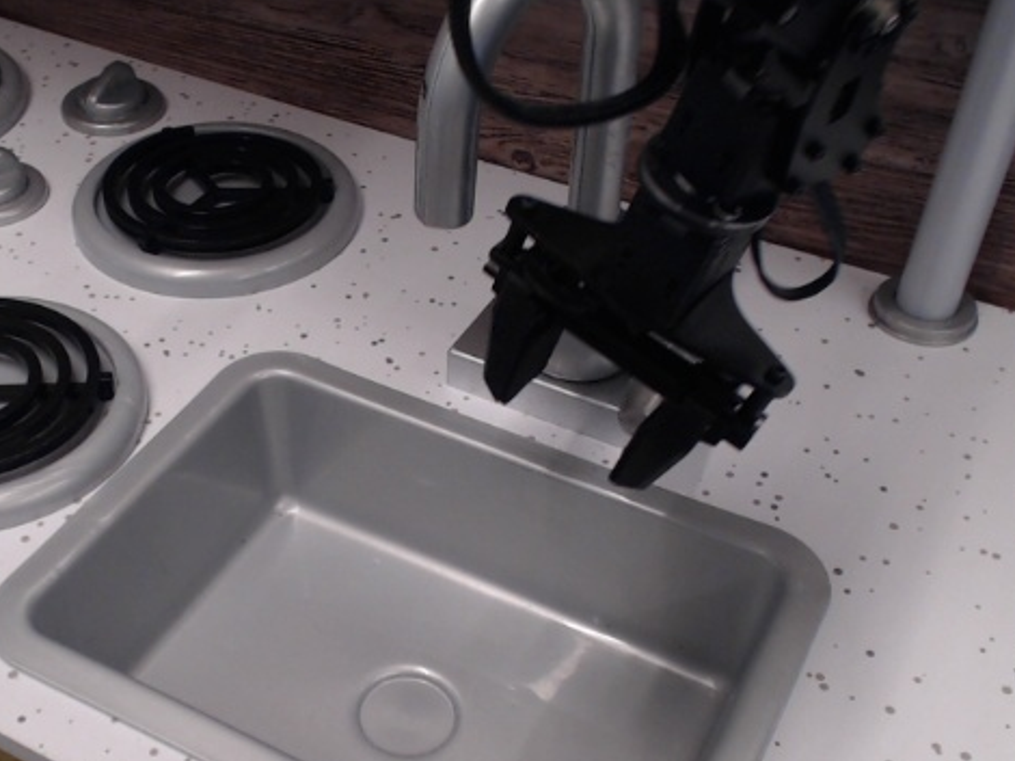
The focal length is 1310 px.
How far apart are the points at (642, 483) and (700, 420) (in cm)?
3.8
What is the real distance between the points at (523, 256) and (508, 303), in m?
0.02
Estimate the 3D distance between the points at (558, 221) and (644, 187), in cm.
5.2
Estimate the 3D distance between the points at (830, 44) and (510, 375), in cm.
15.8
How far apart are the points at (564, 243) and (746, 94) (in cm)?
8.3
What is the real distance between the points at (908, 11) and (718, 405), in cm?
12.5
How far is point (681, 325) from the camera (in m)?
0.39
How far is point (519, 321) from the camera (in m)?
0.42
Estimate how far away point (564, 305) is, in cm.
41.5
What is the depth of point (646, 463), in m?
0.42
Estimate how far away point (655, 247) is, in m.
0.37
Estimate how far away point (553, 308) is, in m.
0.42
